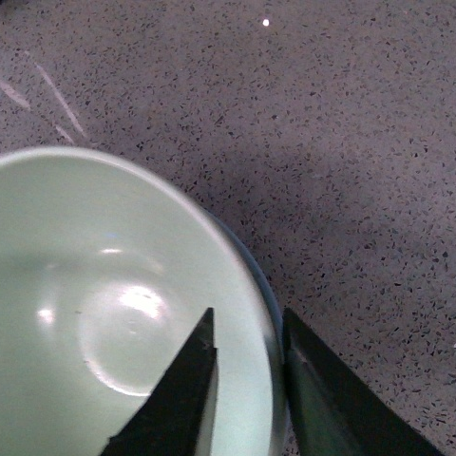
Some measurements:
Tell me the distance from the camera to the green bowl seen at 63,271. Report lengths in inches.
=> About 6.1 in from the camera.
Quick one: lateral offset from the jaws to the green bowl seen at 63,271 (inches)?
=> Approximately 2.7 in to the left.
